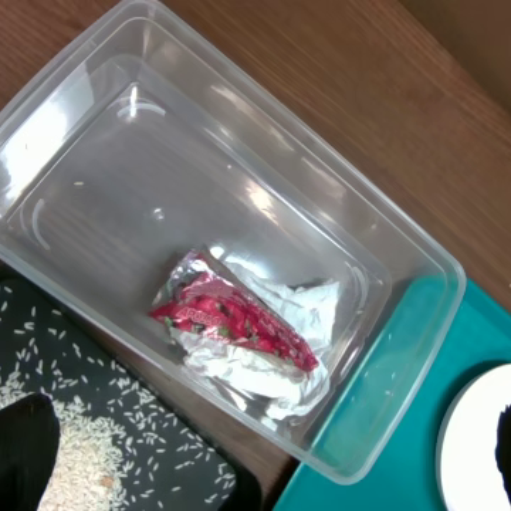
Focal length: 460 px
Question: gripper has to go left to reach the red wrapper seen at (233,315)? Return JSON.
Answer: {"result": true}

Question: How far forward of the tool tip is the red wrapper seen at (233,315), along the tool axis in centimetres? Return JSON.
Answer: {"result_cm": 21.2}

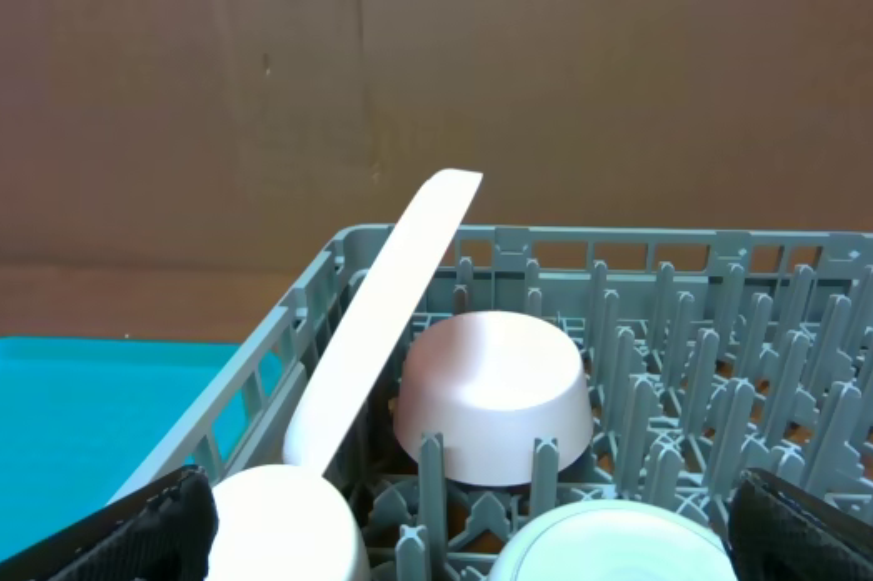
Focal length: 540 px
Question: gripper has to go left to reach the upturned bowl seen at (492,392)? Return JSON.
Answer: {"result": false}

Question: How far forward of the tool tip is the upturned bowl, along the tool axis in centimetres? Return JSON.
Answer: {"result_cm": 15.5}

